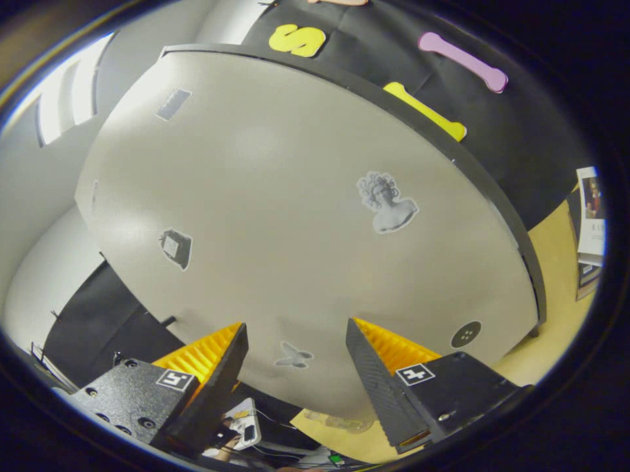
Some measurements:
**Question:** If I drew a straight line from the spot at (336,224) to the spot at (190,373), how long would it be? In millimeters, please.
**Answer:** 126 millimetres

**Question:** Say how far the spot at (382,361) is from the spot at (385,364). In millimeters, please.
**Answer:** 3 millimetres

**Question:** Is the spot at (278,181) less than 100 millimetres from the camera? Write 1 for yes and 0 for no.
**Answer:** 0

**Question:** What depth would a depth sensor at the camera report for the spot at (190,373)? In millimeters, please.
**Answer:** 68 millimetres

